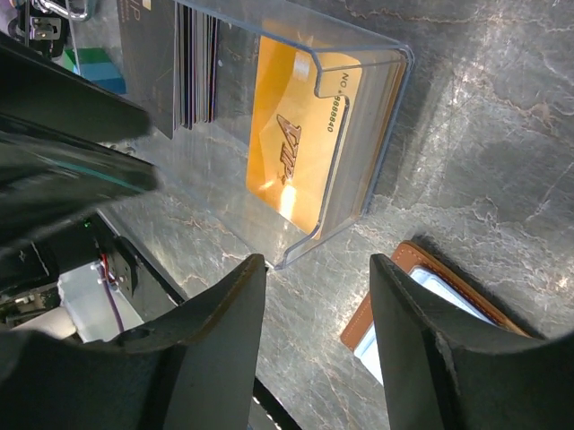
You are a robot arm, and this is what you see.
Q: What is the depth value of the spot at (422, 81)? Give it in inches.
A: About 6.3 inches
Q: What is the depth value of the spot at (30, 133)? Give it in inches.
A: About 5.4 inches
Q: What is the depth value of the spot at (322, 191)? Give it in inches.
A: About 7.0 inches
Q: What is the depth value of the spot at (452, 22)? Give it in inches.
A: About 5.6 inches
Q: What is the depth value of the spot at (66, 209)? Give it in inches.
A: About 6.4 inches
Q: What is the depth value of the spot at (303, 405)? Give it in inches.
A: About 12.9 inches
